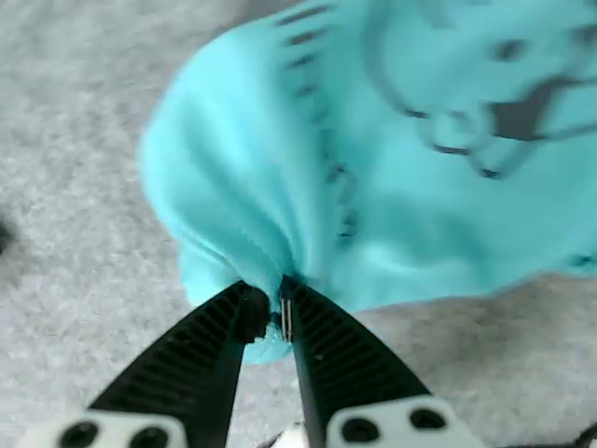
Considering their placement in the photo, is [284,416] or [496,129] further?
[284,416]

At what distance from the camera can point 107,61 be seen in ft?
0.59

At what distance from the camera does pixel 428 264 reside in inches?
7.61

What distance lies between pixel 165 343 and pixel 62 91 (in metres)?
0.14

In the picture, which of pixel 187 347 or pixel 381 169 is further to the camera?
pixel 381 169

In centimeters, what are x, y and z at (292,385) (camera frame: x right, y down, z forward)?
(0.3, 10.2, 25.8)

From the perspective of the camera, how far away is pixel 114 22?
0.17 m

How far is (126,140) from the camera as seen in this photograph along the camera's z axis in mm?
198

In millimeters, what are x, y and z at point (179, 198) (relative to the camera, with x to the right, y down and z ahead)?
(-42, -8, 163)

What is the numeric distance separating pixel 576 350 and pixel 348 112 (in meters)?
0.20

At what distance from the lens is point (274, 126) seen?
0.520 ft

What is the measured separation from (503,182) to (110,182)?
18.5 centimetres

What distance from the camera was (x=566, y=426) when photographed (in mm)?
288

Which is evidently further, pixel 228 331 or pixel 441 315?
pixel 441 315

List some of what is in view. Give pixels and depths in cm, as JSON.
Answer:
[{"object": "cloth", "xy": [281, 187], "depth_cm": 16.3}]

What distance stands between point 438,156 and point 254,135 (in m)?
0.08

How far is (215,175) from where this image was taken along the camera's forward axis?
16.2 cm

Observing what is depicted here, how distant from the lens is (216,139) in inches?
6.34
